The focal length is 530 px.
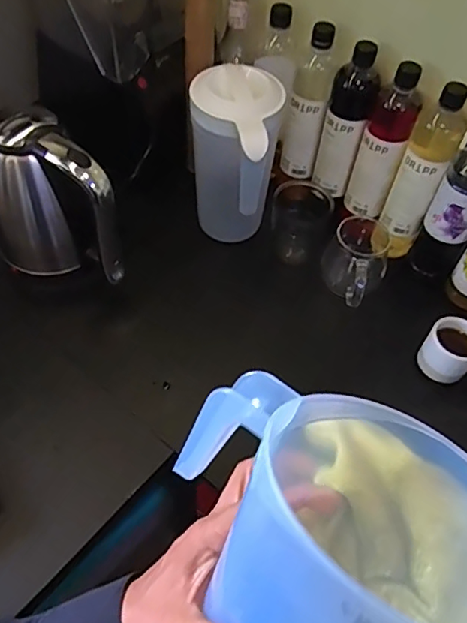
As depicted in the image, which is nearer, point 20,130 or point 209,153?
point 20,130

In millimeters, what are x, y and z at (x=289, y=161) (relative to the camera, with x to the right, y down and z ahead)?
(92, -247, 877)

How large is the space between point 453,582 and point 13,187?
635mm

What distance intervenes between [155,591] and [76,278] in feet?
1.760

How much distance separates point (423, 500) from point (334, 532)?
7.1 cm

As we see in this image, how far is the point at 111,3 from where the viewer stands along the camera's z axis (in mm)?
705

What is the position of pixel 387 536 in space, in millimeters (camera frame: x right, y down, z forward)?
(94, 138, 324)

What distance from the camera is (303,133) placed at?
825 millimetres

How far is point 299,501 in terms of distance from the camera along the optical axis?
1.103 ft

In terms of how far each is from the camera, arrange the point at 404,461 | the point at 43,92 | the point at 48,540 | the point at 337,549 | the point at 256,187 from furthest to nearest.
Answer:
the point at 43,92, the point at 256,187, the point at 48,540, the point at 337,549, the point at 404,461

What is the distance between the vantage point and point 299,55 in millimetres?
772

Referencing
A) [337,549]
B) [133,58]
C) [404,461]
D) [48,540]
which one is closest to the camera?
[404,461]

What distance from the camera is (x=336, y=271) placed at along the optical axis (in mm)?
822

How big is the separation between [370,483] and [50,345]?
540 millimetres

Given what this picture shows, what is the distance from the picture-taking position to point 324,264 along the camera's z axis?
2.677 feet

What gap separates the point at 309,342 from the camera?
2.645 feet

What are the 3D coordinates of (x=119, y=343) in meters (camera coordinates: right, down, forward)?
(-0.163, 0.046, 0.761)

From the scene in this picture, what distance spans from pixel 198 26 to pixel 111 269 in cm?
36.3

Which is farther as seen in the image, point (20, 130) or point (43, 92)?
point (43, 92)

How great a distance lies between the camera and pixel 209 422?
30.7cm

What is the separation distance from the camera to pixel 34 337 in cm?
74.5

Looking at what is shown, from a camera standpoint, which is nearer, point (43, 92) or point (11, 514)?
point (11, 514)

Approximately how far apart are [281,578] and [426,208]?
644 millimetres
